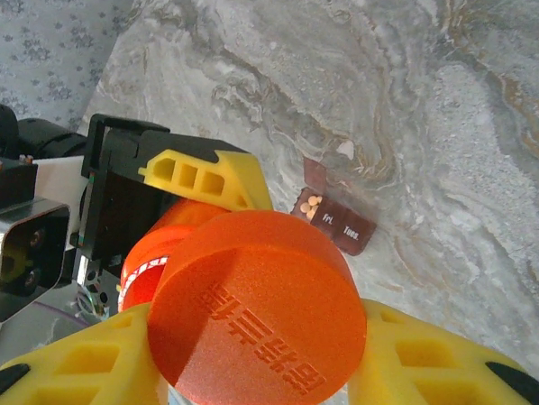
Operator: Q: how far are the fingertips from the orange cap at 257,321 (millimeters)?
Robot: 17 mm
